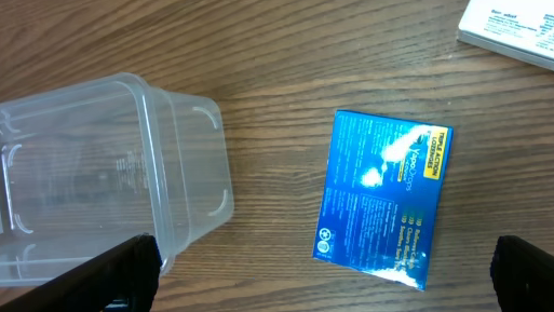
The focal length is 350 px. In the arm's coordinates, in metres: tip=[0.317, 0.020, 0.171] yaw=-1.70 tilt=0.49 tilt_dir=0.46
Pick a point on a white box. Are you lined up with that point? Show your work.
White box: at (548, 3)
Where the gripper would land: (384, 172)
Gap right in the image ≈ 0.093 m
Gap up in the image ≈ 0.104 m
Image right, in the arm's axes = (cos(yaw), sin(yaw)) = (cos(-1.70), sin(-1.70)) = (-0.129, -0.992)
Image up, in the arm's axes = (-sin(yaw), cos(yaw)) = (0.992, -0.129)
Move = gap right × image right + gap up × image up = 0.093 × (-0.129, -0.992) + 0.104 × (0.992, -0.129) = (0.091, -0.106) m
Goal = tip + move = (0.317, 0.020) + (0.091, -0.106) = (0.408, -0.086) m
Length of the move = √(0.091² + (-0.106)²) = 0.140 m
Lined up (within 0.02 m)? 0.140 ≥ 0.02, so no
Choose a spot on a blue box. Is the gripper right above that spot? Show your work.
Blue box: at (387, 151)
Where the gripper would land: (384, 172)
Gap right in the image ≈ 0.001 m
Gap up in the image ≈ 0.014 m
Image right, in the arm's axes = (cos(yaw), sin(yaw)) = (cos(-1.70), sin(-1.70)) = (-0.129, -0.992)
Image up, in the arm's axes = (-sin(yaw), cos(yaw)) = (0.992, -0.129)
Move = gap right × image right + gap up × image up = 0.001 × (-0.129, -0.992) + 0.014 × (0.992, -0.129) = (0.014, -0.003) m
Goal = tip + move = (0.317, 0.020) + (0.014, -0.003) = (0.331, 0.017) m
Length of the move = √(0.014² + (-0.003)²) = 0.014 m
Lined up (within 0.02 m)? 0.014 < 0.02, so yes
